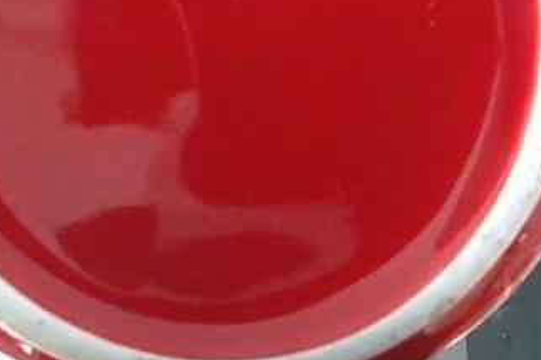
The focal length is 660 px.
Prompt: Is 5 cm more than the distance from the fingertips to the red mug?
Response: Nope.

